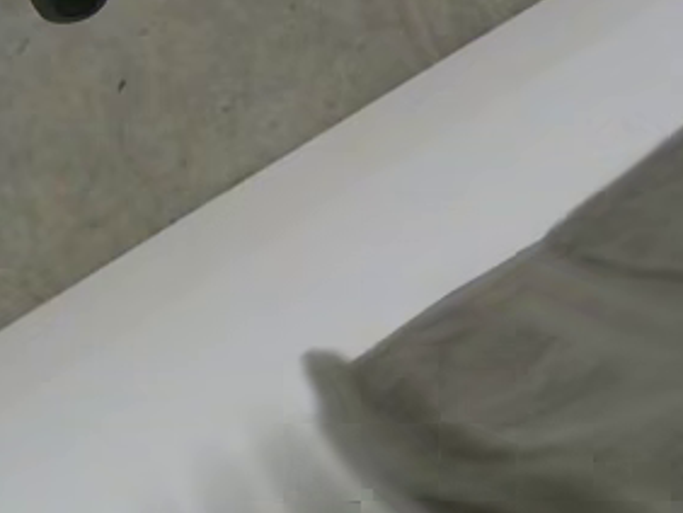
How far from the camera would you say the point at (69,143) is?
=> 0.649 metres, roughly.
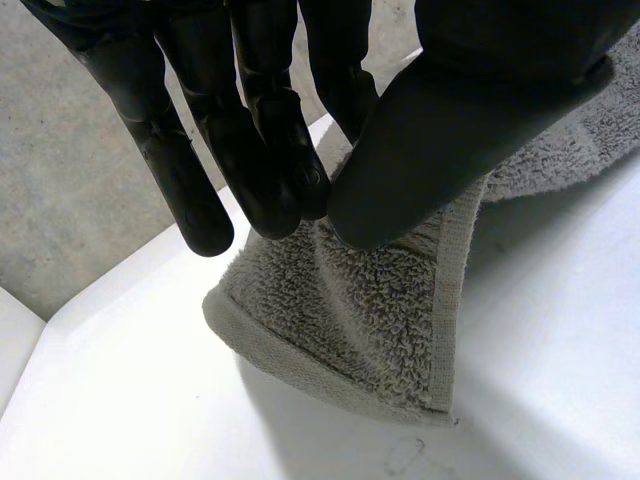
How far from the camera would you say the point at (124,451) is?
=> 0.256 metres, roughly.
